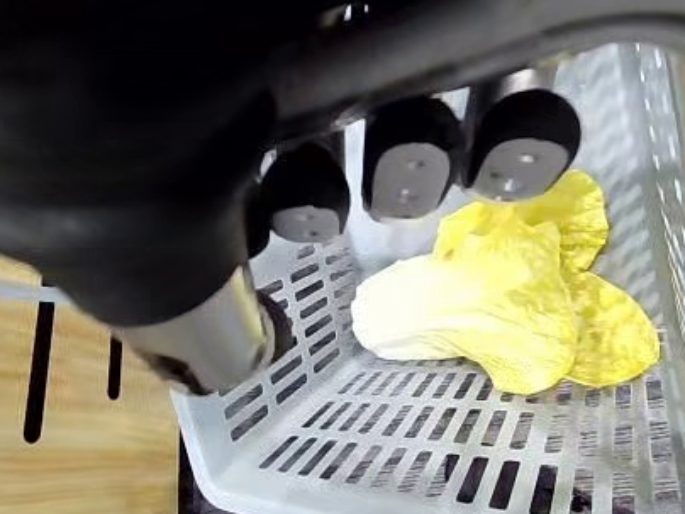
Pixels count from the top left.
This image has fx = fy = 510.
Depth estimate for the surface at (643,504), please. 230 millimetres.
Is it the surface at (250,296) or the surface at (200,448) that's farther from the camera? The surface at (200,448) lies farther out.
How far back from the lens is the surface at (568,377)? Close to 316 millimetres.
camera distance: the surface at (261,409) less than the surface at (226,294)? Nope
